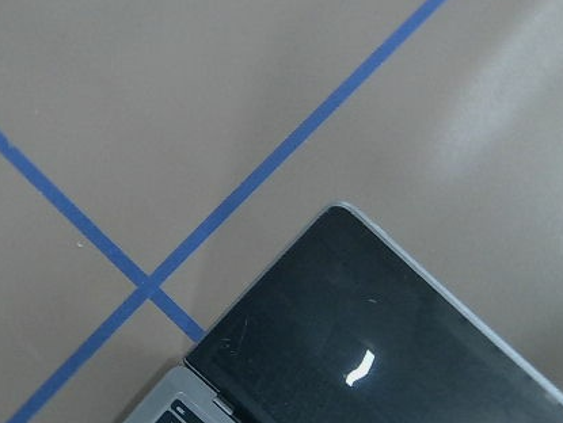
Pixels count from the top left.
<question>Guess how far point x=204, y=172 is from the lens. A rough figure will do.</question>
<answer>about 44 centimeters</answer>
<question>Is the distance from the camera to point x=346, y=132 smaller than the distance from the camera to point x=330, y=422? Write 1 for yes and 0 for no.</question>
<answer>0</answer>
<question>What distance is point x=68, y=76 from the camera at? A rough figure will do.</question>
<answer>about 44 centimeters</answer>
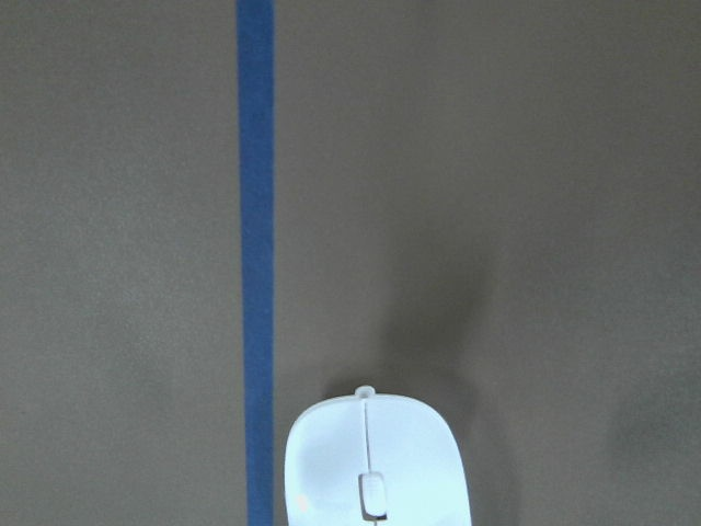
<question>Guess how far point x=418, y=385 is from the lens. A rough figure will do.</question>
<answer>about 17 centimeters</answer>
<question>What distance is point x=122, y=194 from the camera at? A rough figure will do.</question>
<answer>about 16 centimeters</answer>
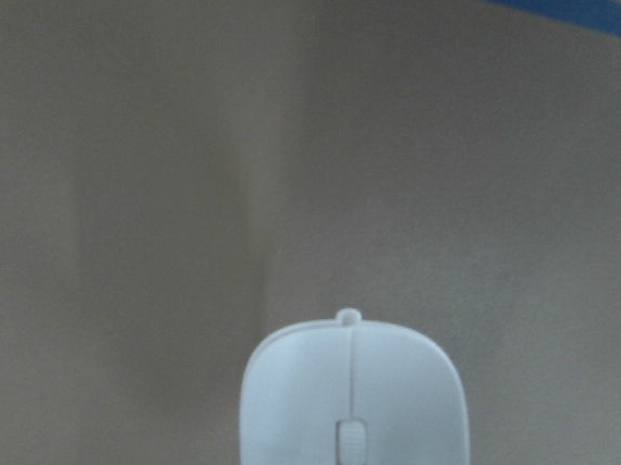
<question>Guess how far point x=502, y=273 is from the lens. A rough figure will do.</question>
<answer>about 19 centimeters</answer>
<question>What distance is point x=238, y=308 from the camera at? A rough figure will do.</question>
<answer>about 18 centimeters</answer>
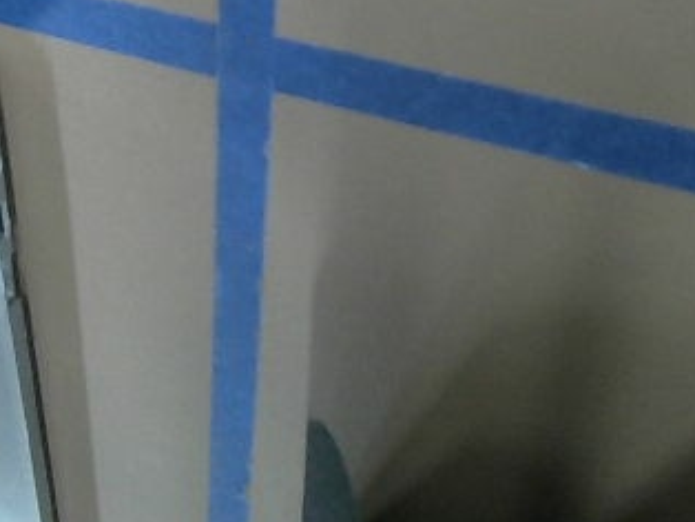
<question>Guess how far point x=29, y=500 is from the lens. A rough figure will do.</question>
<answer>about 24 centimeters</answer>
<question>What distance is point x=514, y=293 from the camera at? A rough figure will do.</question>
<answer>about 17 centimeters</answer>
